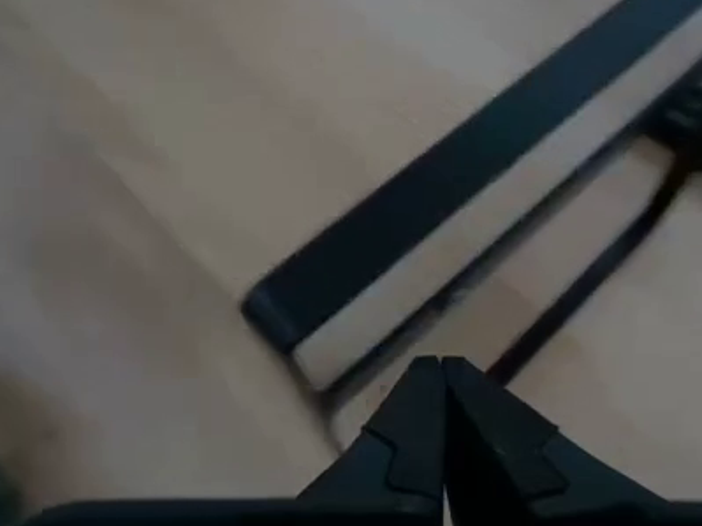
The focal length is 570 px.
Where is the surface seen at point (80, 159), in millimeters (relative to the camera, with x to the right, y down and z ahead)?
(-161, -62, 352)

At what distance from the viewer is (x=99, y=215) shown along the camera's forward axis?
1.077ft

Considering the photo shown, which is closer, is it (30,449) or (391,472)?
(391,472)

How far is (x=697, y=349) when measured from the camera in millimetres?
257

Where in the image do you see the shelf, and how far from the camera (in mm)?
(521, 159), 131 mm

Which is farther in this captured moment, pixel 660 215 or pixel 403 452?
pixel 660 215

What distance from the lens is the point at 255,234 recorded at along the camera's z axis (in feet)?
1.027

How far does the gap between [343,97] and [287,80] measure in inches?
1.64

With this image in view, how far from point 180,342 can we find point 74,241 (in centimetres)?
9.2

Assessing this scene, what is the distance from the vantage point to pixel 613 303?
27.3 cm

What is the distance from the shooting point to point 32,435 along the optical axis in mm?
265

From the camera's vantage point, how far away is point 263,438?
0.833 ft

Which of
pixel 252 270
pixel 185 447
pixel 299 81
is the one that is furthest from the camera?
pixel 299 81

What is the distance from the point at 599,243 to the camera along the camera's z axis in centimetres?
29.1

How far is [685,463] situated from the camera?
231 millimetres

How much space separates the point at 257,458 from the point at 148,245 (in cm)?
13.3

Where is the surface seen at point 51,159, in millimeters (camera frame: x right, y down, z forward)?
(-178, -62, 354)

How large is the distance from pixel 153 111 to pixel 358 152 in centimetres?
13.5
